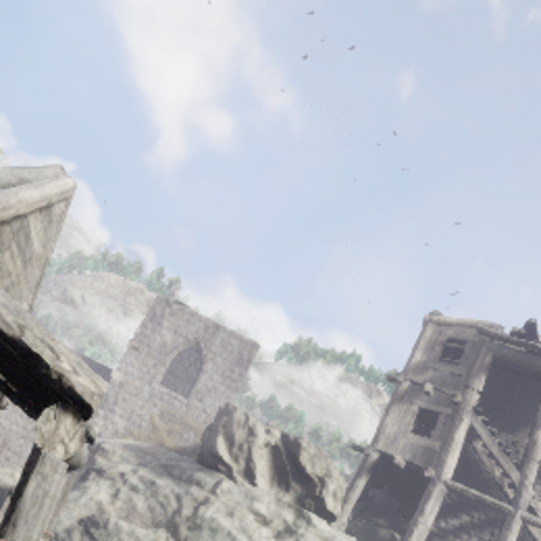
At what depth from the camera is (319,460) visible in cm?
1834

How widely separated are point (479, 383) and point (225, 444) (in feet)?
30.3

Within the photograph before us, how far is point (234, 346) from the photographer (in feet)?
112

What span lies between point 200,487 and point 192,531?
1.52m

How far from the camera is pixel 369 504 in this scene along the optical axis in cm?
2368

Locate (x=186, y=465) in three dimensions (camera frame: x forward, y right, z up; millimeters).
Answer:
(18915, -2495, -5700)

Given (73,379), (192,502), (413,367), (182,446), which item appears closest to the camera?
(73,379)

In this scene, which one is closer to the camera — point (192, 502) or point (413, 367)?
point (192, 502)

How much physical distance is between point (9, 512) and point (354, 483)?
17.1m

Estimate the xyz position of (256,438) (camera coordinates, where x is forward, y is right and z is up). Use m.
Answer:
(18.71, -0.45, -4.81)

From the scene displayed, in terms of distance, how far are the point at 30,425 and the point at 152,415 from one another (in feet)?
20.5

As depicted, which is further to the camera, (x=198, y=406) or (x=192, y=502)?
(x=198, y=406)

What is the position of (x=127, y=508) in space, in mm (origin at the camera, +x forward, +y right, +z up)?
(17777, -3962, -6610)

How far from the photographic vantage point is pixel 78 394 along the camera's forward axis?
688 centimetres

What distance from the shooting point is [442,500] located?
21174 millimetres

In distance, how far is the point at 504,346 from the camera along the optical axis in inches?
922

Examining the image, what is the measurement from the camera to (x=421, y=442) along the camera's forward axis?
73.1ft

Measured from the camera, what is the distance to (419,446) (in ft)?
73.2

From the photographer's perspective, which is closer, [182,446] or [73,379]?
[73,379]

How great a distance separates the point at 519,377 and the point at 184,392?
1964 cm

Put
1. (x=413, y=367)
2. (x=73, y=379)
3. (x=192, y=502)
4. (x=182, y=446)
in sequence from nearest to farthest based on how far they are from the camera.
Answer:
(x=73, y=379) < (x=192, y=502) < (x=413, y=367) < (x=182, y=446)

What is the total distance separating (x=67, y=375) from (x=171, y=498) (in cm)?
1212

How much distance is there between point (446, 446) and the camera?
72.0 feet
